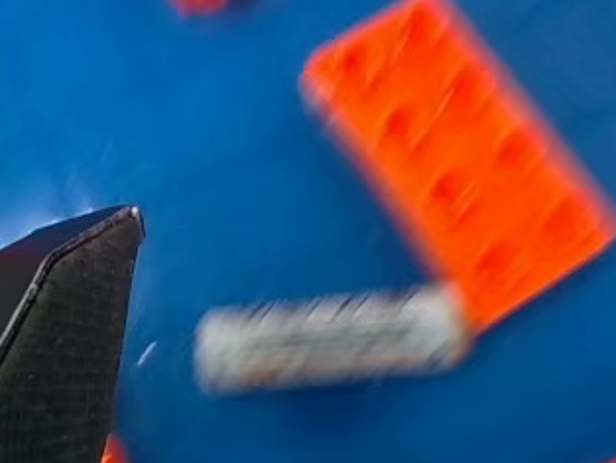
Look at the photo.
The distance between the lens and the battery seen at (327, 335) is 6 inches.
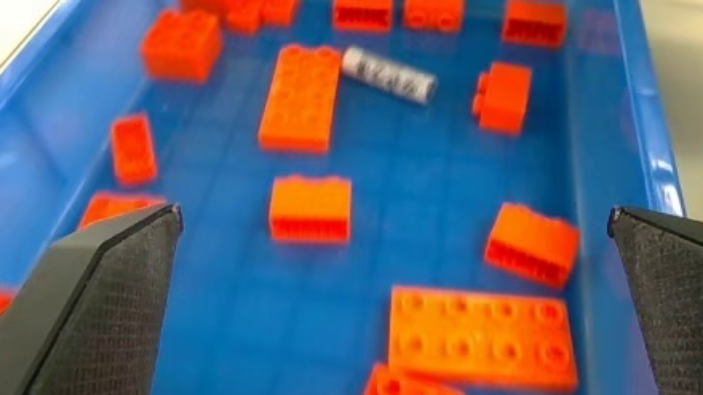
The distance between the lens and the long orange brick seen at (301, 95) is 11 inches.
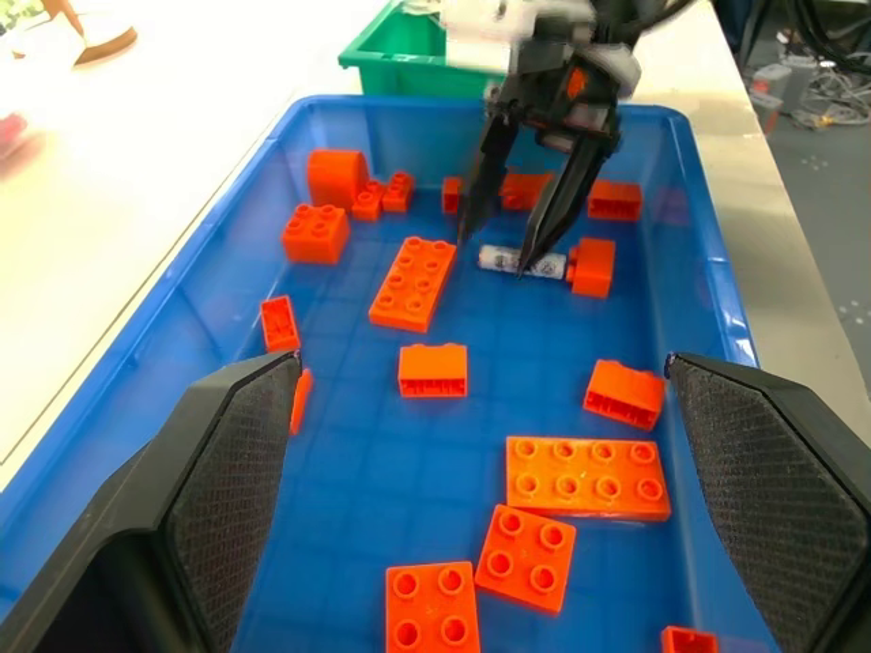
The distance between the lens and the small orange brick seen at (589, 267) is 11 inches.
